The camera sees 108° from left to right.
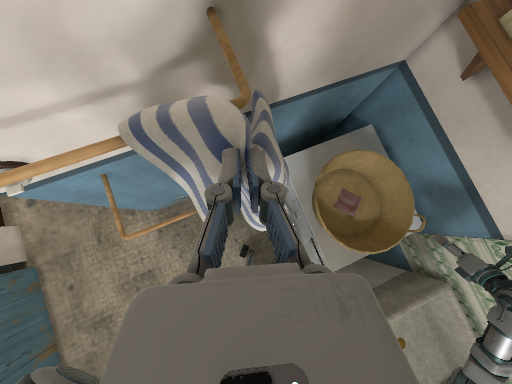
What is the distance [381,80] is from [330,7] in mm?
657

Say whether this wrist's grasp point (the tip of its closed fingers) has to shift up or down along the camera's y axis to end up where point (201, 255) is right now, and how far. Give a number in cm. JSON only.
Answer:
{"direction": "down", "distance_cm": 4.1}

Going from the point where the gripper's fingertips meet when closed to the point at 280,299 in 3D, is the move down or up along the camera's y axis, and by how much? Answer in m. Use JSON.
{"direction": "down", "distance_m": 0.044}

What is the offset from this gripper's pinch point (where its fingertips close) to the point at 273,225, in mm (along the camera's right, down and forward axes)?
(18, 31, -40)

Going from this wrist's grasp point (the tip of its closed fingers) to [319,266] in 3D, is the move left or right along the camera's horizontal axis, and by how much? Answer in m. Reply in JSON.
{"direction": "right", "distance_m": 0.033}

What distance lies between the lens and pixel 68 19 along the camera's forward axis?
265mm

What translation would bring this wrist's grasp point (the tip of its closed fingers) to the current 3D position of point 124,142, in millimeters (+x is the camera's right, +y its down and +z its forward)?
(-186, -59, 139)

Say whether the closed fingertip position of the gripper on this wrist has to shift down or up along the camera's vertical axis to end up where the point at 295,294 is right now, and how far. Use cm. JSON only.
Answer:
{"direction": "down", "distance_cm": 4.3}

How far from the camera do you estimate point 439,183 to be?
83.3cm

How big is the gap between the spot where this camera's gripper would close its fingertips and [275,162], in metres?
0.060

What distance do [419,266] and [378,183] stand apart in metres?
0.626

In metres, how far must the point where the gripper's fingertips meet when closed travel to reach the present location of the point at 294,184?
0.807

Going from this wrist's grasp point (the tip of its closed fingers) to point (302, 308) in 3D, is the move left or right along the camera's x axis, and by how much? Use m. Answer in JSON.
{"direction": "right", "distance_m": 0.021}

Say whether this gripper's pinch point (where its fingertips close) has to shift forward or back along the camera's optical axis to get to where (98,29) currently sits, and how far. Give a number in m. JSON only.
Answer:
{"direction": "forward", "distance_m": 0.154}

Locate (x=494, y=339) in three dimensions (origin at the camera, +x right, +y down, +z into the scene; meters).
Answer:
(0.644, 0.398, 0.501)

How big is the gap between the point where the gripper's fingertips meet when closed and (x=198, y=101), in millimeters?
126

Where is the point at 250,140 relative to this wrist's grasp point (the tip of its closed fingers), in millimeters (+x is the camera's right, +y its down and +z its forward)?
(5, -23, 0)

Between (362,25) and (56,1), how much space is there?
64.0 centimetres

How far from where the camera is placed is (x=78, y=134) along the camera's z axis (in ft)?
1.548

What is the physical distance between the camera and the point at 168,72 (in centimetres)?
40.6
